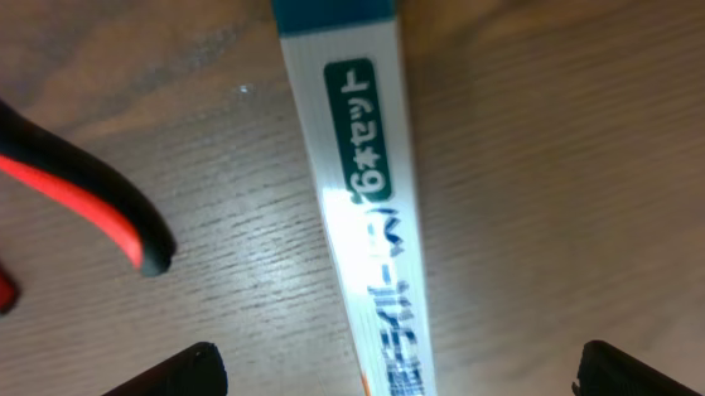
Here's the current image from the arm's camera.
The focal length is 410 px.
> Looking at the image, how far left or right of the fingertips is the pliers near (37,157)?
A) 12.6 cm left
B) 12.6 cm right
A) 12.6 cm left
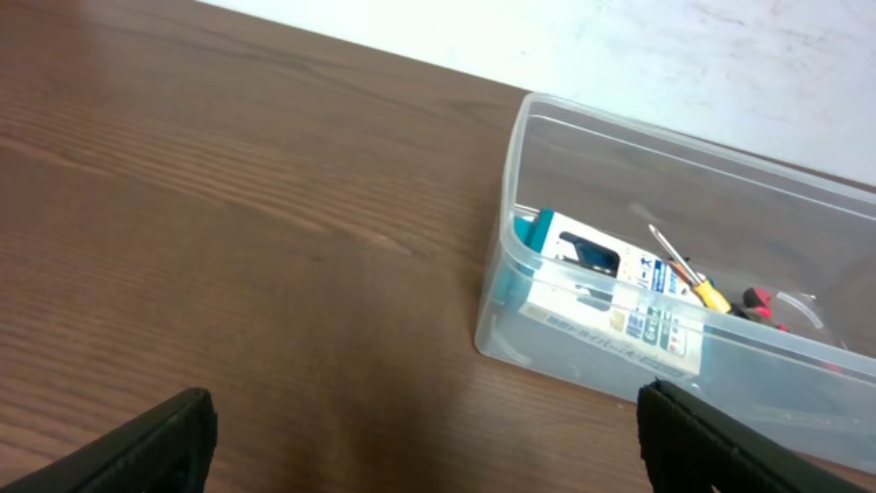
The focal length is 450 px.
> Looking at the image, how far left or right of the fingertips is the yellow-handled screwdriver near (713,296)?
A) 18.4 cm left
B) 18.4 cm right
B) 18.4 cm right
